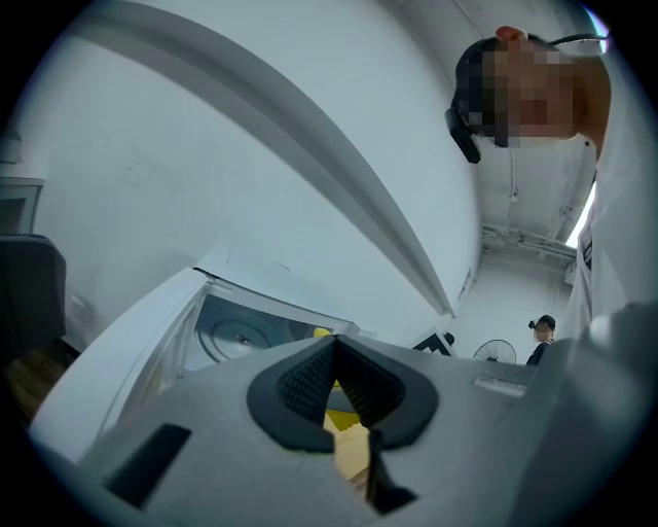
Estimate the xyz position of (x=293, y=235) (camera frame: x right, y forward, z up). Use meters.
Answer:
(-0.155, 0.614, 0.108)

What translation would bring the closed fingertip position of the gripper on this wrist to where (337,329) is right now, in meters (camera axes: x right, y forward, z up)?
(0.006, 0.246, -0.112)

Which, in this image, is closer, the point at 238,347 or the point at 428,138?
the point at 238,347

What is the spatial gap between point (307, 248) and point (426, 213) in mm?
732

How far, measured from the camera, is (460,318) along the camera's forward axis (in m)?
2.78

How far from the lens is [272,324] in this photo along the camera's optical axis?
0.52 m

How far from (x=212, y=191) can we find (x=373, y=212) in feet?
2.44

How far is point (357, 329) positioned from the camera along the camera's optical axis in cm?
36.3

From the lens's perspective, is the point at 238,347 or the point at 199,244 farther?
the point at 199,244

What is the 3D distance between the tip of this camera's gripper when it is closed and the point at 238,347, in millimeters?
378

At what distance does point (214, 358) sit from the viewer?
0.26m

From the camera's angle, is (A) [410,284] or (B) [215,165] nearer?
(B) [215,165]

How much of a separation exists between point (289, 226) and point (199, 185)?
0.35 meters

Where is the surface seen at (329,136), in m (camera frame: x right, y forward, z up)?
(-0.008, 0.484, 0.466)

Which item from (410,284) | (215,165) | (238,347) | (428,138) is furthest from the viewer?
(410,284)

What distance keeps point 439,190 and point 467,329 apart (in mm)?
3419

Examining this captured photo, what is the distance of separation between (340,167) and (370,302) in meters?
0.83

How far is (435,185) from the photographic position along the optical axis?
822 mm

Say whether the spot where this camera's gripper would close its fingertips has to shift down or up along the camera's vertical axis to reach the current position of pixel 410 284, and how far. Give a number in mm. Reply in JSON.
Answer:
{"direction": "down", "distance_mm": 150}

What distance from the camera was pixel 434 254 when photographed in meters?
1.04

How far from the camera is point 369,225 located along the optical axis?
2.711 ft

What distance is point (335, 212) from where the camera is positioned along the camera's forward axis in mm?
692

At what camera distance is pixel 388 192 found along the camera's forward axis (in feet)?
2.06

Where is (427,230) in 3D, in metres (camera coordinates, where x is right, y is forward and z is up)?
(0.605, 0.883, 0.201)

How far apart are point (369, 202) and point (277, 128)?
1.798ft

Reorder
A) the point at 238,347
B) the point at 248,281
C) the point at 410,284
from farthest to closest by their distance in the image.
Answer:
the point at 410,284
the point at 238,347
the point at 248,281

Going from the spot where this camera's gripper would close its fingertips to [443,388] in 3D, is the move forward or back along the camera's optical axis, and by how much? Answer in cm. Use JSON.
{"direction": "back", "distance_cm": 6.9}
